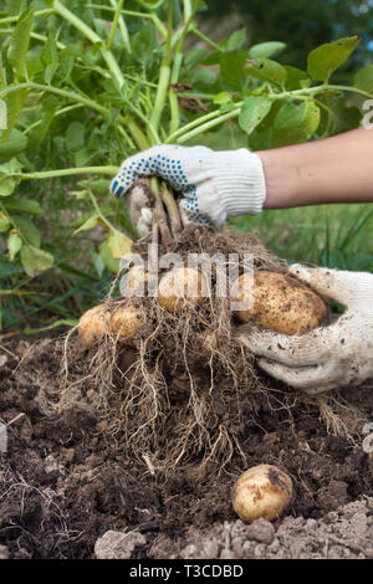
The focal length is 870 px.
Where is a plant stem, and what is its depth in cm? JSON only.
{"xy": [66, 173], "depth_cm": 105.9}
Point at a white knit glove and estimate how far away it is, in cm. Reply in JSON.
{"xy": [199, 182], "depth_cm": 103.5}
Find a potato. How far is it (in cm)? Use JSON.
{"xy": [279, 303], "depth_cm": 91.3}
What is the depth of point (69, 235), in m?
1.312
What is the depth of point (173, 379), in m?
0.934
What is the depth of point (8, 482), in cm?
84.9
